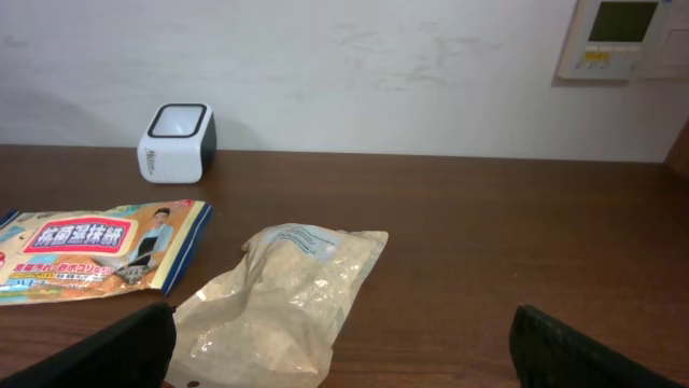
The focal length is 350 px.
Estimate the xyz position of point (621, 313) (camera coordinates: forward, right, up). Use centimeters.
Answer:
(31.6, 25.7, -11.0)

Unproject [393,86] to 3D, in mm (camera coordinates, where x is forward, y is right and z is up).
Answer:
(577, 86, 175)

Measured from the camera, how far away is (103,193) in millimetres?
489

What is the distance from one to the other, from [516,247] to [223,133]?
1.644 feet

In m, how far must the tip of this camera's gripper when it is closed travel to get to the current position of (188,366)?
0.201

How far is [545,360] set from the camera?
7.9 cm

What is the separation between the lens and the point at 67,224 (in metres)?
0.352

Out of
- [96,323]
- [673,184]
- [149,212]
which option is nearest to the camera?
[96,323]

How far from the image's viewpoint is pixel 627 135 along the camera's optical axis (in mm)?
605

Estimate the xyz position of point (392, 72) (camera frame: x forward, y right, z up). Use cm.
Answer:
(56.5, 8.3, 19.4)

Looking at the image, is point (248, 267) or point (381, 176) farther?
point (381, 176)

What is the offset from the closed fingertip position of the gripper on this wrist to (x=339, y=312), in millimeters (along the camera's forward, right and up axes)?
(207, -1, -68)

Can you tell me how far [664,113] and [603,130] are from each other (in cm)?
9.4

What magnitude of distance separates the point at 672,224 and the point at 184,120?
693 mm

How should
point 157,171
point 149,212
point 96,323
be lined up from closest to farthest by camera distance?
point 96,323 < point 149,212 < point 157,171

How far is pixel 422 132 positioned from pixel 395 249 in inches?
11.47

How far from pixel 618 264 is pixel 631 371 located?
0.406 metres

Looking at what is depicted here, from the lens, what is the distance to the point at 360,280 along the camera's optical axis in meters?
0.323

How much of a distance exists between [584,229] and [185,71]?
62.9 cm

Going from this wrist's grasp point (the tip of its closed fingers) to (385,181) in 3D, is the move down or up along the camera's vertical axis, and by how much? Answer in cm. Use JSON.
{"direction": "up", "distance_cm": 5.2}

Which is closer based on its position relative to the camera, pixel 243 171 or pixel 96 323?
pixel 96 323

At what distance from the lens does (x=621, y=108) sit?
1.906ft

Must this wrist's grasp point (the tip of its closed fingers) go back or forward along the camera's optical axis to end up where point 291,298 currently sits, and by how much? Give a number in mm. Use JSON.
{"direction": "forward", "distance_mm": 205}

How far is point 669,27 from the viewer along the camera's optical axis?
0.514 m

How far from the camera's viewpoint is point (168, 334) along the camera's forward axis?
92 millimetres

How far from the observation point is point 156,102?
1.973 feet

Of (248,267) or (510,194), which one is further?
(510,194)
